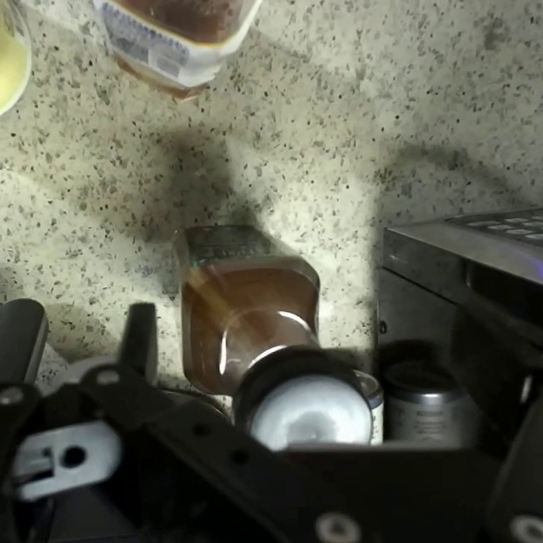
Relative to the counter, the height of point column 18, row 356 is 3.5 inches.
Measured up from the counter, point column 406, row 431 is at 1.7 inches.
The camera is 14.1 inches above the counter.
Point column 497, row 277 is 5.6 inches above the counter.
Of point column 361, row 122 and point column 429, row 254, point column 361, row 122 is lower.
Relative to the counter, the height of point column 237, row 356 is 6.4 inches.
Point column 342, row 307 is 0.0 inches above the counter.
